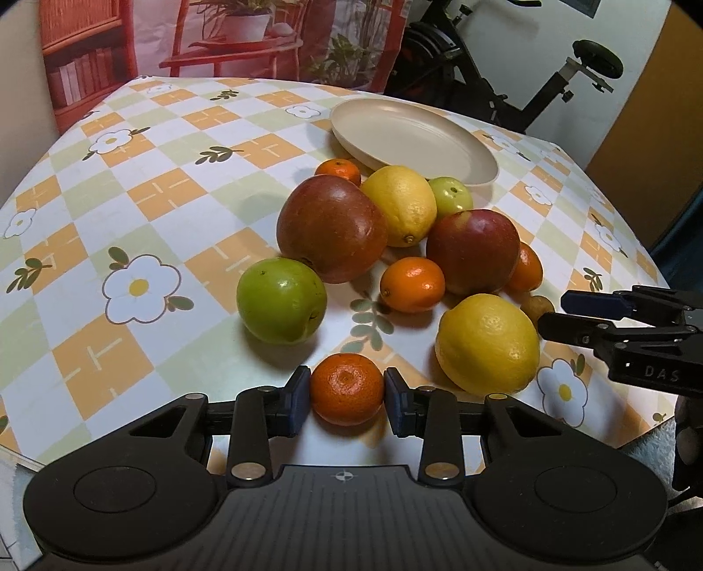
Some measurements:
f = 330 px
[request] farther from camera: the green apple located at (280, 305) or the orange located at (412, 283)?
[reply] the orange
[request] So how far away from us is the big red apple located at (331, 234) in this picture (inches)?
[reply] approx. 7.0 inches
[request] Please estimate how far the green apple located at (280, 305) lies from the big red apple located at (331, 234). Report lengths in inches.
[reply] approx. 2.0 inches
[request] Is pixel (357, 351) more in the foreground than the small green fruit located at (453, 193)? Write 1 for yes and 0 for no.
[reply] 1
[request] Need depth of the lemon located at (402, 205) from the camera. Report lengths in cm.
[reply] approx. 20.8 centimetres
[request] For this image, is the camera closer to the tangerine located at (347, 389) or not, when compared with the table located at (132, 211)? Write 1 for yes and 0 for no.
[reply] 1
